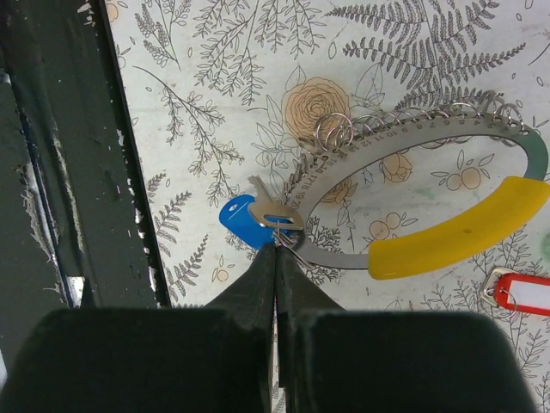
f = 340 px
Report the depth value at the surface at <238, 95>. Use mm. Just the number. 199
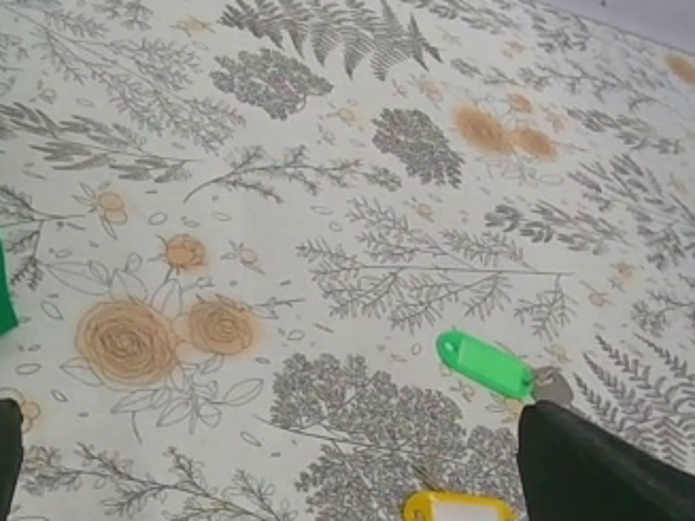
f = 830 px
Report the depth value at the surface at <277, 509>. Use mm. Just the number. 291
